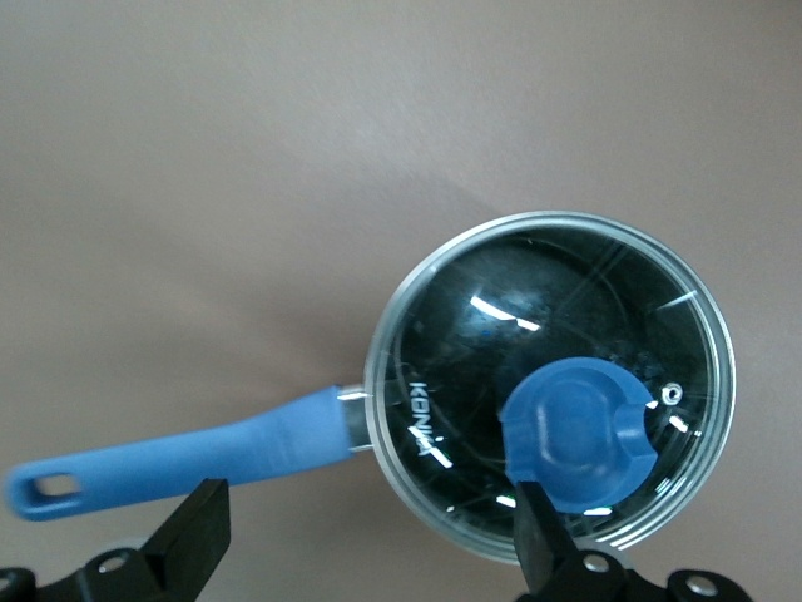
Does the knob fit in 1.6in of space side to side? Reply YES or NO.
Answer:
NO
